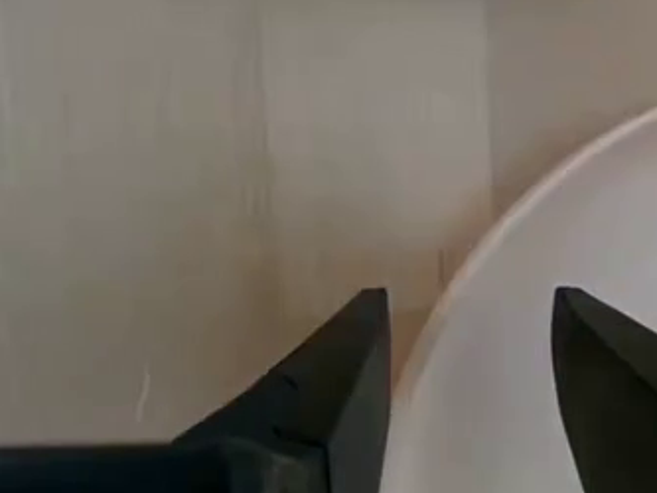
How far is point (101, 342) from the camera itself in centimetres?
12.8

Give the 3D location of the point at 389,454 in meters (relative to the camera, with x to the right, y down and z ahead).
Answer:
(0.012, 0.040, 0.124)

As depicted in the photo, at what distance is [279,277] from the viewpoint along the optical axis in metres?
0.129

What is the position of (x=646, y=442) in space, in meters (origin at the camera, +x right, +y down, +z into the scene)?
(0.036, 0.022, 0.069)

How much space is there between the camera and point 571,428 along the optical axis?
9.2 centimetres

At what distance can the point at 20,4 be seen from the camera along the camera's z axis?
12.5cm

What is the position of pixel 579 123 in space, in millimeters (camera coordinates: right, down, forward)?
(53, -26, 131)

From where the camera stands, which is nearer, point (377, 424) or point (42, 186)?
point (377, 424)

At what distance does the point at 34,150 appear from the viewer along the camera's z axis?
126 millimetres

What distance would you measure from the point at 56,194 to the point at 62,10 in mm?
34

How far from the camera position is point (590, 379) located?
0.084m

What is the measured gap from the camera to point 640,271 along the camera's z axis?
131mm

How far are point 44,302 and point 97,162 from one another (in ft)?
0.091

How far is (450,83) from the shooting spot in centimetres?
13.0

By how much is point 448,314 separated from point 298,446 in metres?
0.067

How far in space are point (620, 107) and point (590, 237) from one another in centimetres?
3.0

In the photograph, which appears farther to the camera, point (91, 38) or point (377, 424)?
point (91, 38)

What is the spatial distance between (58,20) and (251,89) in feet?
0.122

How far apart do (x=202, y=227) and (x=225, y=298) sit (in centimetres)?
1.4

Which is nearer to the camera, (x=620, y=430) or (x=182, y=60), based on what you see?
(x=620, y=430)

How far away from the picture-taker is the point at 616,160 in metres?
0.123
